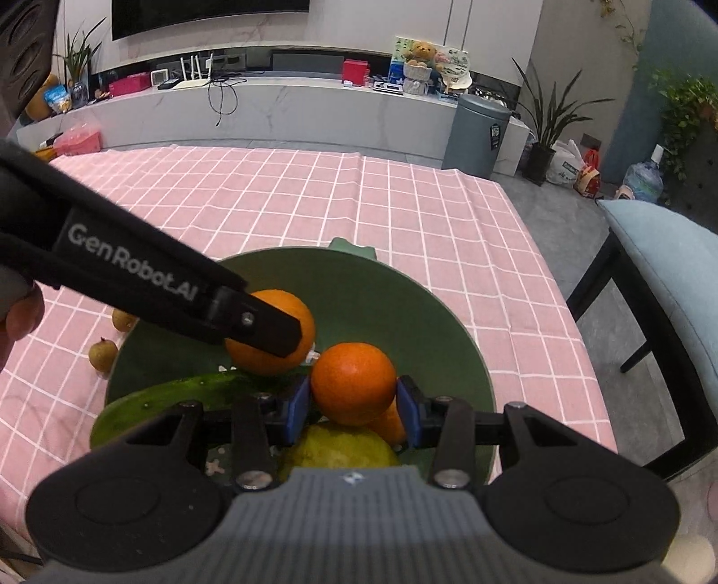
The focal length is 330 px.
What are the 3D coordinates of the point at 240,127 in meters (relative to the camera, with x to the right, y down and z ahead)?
(-0.571, -0.864, 1.442)

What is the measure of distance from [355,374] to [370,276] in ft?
0.299

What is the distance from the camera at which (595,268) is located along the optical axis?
1.605 ft

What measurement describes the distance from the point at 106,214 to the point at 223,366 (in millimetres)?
174

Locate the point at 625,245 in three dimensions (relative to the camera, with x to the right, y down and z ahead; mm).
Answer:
(400, -81, 371)

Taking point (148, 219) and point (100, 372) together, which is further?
point (148, 219)

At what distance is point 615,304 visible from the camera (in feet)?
3.211

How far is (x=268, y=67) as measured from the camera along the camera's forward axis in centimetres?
143.2

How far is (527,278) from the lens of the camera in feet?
1.155

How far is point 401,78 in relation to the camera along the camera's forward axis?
4.741 feet

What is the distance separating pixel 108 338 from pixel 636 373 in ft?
4.081

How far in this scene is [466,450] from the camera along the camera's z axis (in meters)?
0.069

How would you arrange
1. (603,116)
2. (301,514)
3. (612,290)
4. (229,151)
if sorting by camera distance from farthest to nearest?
(603,116) → (612,290) → (229,151) → (301,514)

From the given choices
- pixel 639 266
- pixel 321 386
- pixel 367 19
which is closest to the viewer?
pixel 321 386

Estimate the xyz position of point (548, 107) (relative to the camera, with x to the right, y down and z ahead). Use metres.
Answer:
(1.078, -1.079, 1.411)

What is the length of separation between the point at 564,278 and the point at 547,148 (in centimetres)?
89.2

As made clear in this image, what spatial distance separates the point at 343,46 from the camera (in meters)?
1.349

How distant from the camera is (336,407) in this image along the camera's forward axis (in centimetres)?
13.7

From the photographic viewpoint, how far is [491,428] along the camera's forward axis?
0.090 meters

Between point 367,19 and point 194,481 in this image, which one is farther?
point 367,19

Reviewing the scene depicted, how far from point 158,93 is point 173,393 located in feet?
5.986

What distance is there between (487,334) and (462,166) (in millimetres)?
1304

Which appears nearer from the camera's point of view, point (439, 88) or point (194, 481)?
point (194, 481)
